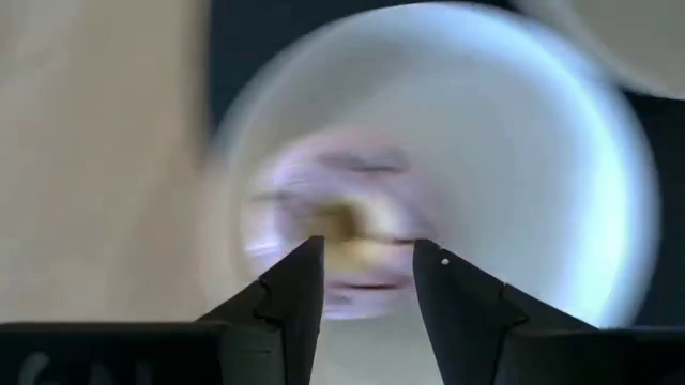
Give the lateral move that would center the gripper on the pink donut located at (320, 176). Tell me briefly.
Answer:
0.9 in to the left, more or less.
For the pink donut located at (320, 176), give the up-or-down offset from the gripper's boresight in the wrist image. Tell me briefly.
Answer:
Looks like 0.3 in up.
